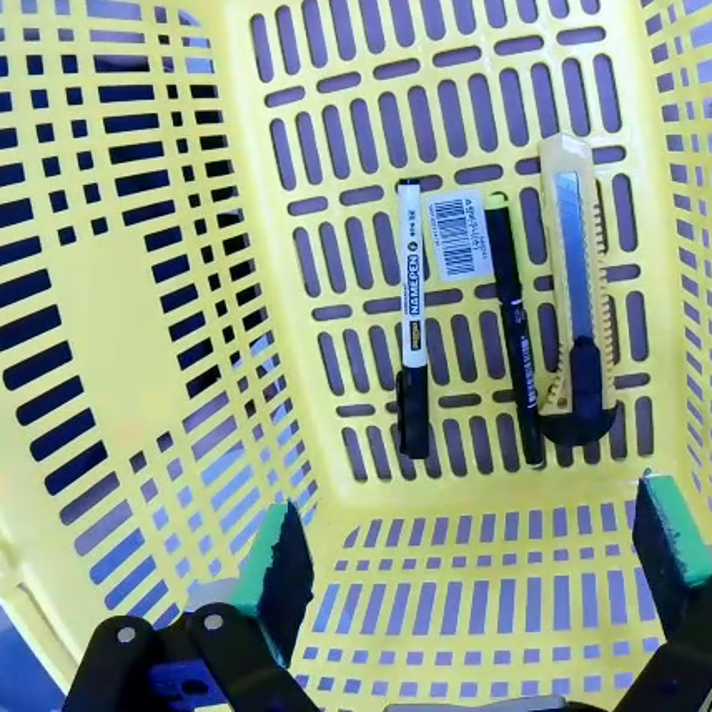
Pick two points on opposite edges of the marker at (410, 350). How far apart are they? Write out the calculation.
Actual span ~ 13.8 cm
Opposite edges: (405, 180), (414, 458)
Span in the image = sqrt((414 - 405)**2 + (458 - 180)**2) = 278 px
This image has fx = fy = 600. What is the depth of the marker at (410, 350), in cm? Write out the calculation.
Distance from the camera = focal length * actual span / span in the image = 600 * 13.8 / 278 = 29.8 cm
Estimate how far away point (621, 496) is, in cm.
29.9
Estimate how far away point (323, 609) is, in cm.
27.0
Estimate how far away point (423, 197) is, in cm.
27.6
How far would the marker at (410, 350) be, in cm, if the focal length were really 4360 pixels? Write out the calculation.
Distance from the camera = focal length * actual span / span in the image = 4360 * 13.8 / 278 = 216.4 cm
